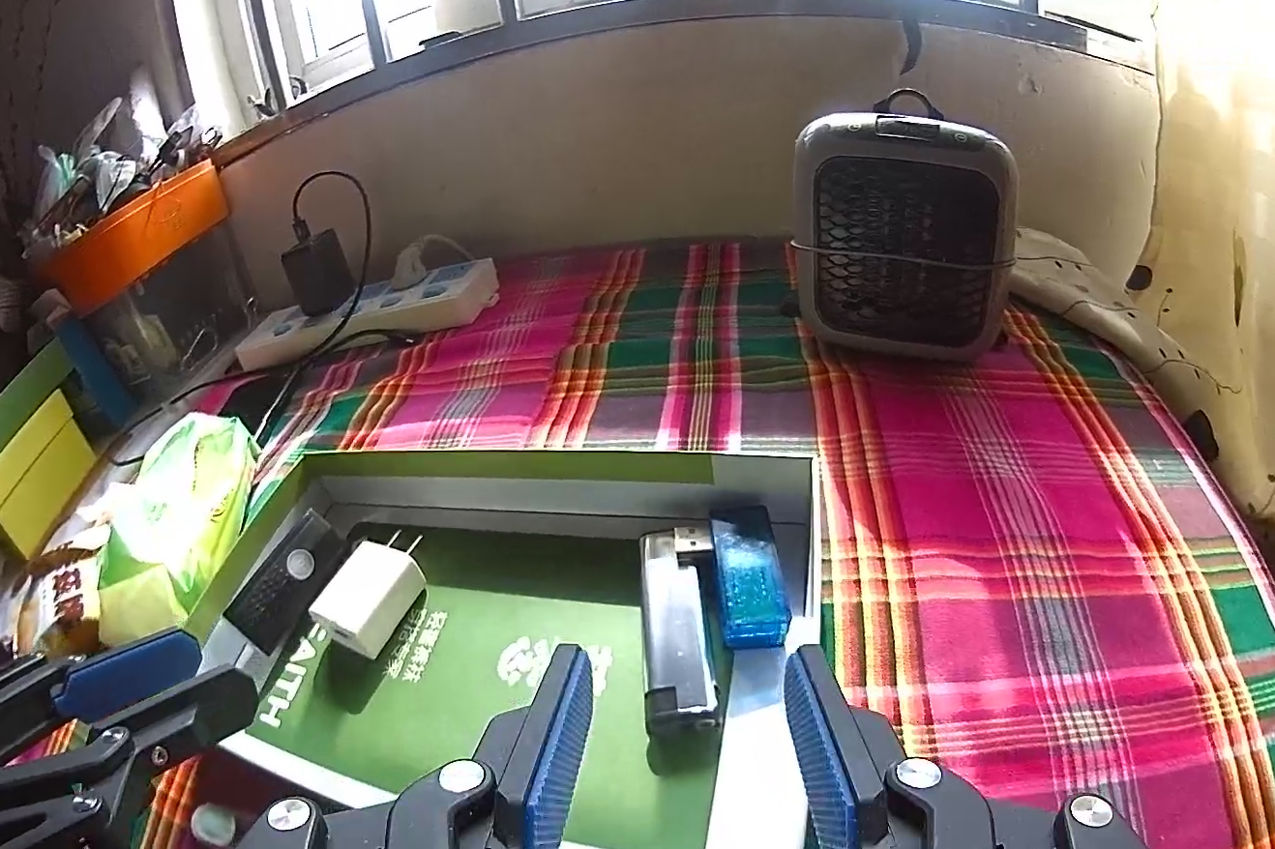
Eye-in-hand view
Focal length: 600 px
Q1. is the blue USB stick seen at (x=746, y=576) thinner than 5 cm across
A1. yes

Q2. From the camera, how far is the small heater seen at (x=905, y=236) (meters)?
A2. approx. 0.26 m

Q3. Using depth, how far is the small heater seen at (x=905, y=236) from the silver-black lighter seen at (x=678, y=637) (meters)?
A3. approx. 0.22 m

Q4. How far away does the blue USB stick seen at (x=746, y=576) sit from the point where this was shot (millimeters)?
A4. approx. 195 mm

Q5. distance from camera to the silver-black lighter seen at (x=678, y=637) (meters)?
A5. approx. 0.19 m

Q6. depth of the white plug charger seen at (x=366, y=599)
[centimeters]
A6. approx. 20 cm

